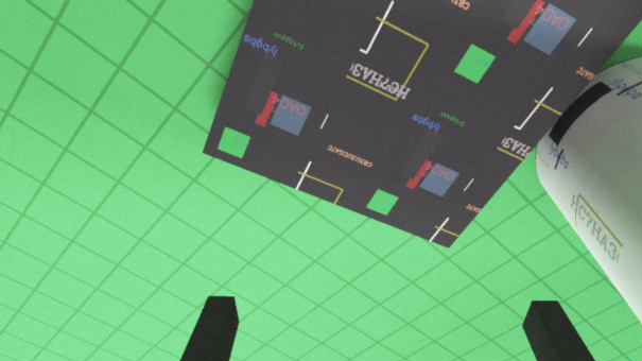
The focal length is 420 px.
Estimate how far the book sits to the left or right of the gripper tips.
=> 0.6in right.
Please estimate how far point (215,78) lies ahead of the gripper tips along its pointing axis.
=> Approximately 3.9in.
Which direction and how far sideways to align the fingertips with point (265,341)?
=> 2.3in left.
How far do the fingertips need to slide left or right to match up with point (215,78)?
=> 2.4in left.
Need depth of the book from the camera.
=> Approximately 6.3in.
